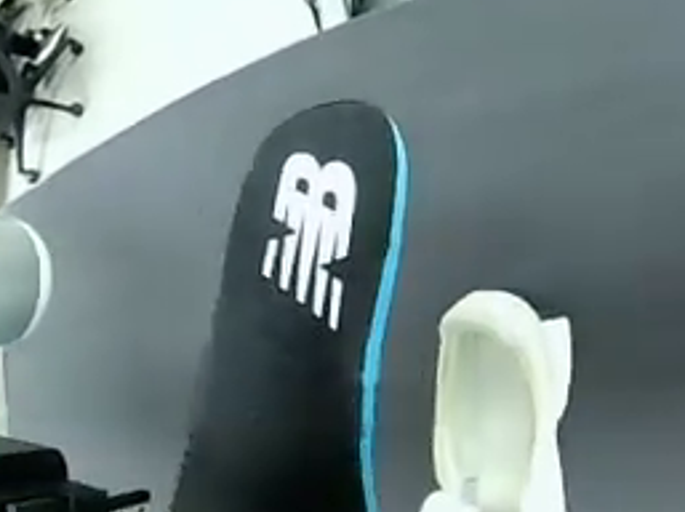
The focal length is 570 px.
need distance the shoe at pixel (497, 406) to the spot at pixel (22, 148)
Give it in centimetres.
251.8 centimetres

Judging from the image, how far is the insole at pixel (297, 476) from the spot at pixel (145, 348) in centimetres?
53.0 centimetres

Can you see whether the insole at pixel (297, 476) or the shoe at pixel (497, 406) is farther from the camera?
the shoe

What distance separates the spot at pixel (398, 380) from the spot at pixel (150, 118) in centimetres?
47.1 centimetres

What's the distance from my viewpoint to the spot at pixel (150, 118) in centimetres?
69.5 centimetres

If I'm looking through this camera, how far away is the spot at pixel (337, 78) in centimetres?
55.5 centimetres

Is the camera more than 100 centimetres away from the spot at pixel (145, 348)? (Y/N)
N

